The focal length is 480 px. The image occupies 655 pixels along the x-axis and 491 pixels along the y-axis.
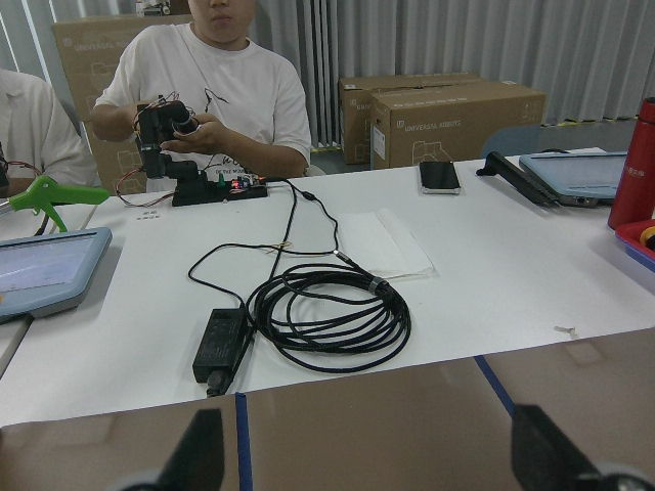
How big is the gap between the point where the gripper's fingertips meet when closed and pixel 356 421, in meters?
0.28

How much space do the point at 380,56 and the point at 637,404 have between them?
312.6cm

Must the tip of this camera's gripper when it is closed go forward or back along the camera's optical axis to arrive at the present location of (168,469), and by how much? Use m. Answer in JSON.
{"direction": "back", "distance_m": 0.049}

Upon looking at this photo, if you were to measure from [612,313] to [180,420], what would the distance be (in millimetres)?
565

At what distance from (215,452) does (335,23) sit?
10.674 feet

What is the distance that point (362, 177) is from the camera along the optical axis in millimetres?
1072

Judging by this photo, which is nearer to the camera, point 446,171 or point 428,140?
point 446,171

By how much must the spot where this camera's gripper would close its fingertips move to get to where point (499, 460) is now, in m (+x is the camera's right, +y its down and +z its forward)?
(0.125, 0.116, 0.222)

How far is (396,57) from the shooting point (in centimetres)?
322.5

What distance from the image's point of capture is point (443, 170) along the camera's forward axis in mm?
1063

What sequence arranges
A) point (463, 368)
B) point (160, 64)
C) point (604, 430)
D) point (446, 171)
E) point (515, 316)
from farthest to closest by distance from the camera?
point (160, 64), point (446, 171), point (515, 316), point (463, 368), point (604, 430)

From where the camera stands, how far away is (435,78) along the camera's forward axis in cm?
313.8

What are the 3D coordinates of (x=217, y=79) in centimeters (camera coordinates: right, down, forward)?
(-30.2, -44.9, 128.3)

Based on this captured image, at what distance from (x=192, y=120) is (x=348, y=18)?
234.3cm

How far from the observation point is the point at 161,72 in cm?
126.6

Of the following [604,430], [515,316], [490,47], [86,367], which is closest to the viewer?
[604,430]

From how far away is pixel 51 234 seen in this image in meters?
0.82

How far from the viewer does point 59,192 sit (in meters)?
0.85

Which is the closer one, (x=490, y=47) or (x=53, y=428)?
(x=53, y=428)

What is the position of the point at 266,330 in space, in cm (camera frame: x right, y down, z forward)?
(-8.3, 11.2, 62.3)

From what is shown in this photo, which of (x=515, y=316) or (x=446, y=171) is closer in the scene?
(x=515, y=316)

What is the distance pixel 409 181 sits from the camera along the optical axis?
1.04 meters

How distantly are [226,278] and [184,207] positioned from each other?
297 mm

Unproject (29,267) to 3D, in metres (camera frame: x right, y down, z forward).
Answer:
(-0.468, 0.034, 0.738)

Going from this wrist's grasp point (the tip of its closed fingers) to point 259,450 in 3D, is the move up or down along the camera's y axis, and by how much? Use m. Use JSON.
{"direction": "down", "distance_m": 0.114}

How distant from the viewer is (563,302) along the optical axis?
26.27 inches

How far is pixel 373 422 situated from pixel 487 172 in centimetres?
77.6
